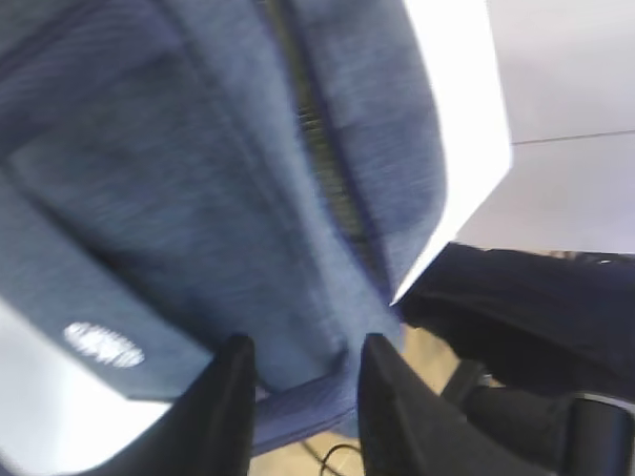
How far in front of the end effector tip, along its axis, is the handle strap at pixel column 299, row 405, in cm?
0.8 centimetres
